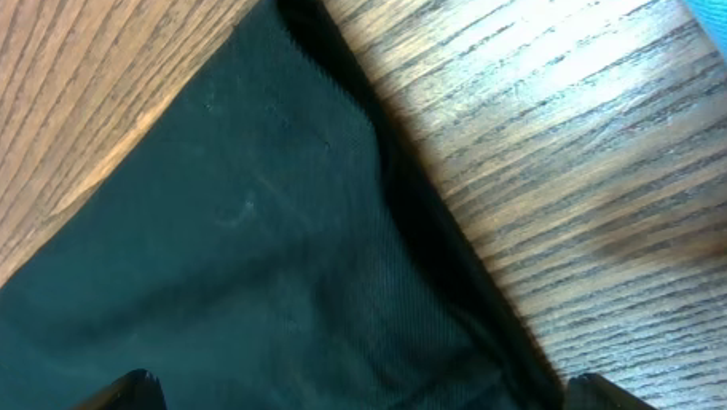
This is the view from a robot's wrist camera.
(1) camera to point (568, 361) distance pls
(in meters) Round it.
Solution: Around 0.13 meters.
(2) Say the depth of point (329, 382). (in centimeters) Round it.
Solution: Depth: 14 centimeters.
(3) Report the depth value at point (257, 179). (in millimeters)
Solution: That's 150 millimeters.
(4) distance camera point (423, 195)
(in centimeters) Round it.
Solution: 13 centimeters or so.
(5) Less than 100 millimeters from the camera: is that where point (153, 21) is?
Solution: no
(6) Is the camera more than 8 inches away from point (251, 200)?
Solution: no
